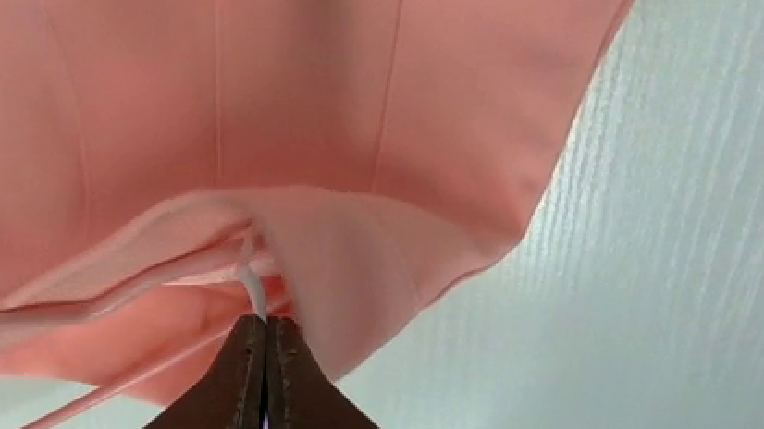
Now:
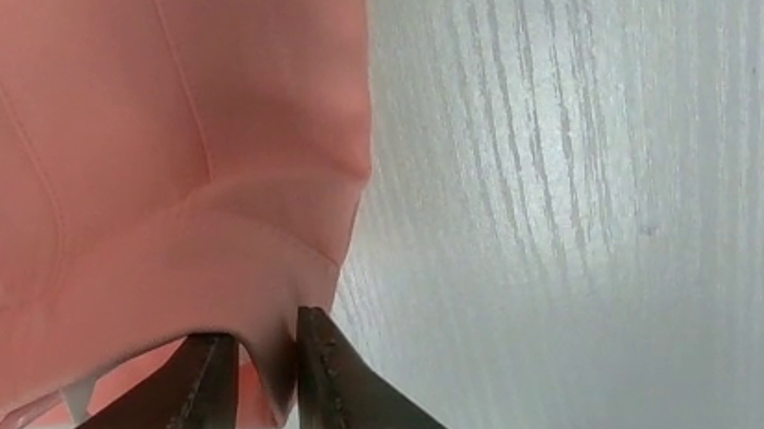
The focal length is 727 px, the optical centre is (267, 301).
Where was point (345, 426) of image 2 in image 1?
on the gripper
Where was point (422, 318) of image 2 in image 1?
[554, 379]
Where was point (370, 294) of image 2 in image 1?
[519, 347]
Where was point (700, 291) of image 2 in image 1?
out of view
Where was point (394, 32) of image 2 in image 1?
[638, 141]
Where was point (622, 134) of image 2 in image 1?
out of view
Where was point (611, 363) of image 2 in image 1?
out of view
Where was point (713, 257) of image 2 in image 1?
out of view
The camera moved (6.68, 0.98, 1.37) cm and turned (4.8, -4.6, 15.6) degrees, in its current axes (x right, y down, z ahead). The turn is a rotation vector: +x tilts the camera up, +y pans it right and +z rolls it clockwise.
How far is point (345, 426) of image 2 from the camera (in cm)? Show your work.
In image 1: it moves with the camera, so can't triangulate
Depth by eye: about 8.8 cm
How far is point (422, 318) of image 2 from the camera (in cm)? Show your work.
In image 1: (554, 379)
Lens distortion: small
Without the rotation = (554, 379) rotated by (-4.8, 4.6, -15.6) degrees = (645, 352)
Parallax in x = 645 - 422 = 223 px
Pixels from centre = 645 - 267 = 378 px
Depth = (focal length * move right - pixels from centre * move ahead) / parallax = (727 * 6.68 - 378 * 1.37) / 223 = (4856.36 - 517.86) / 223 = 4338.5 / 223 = 19.5 cm
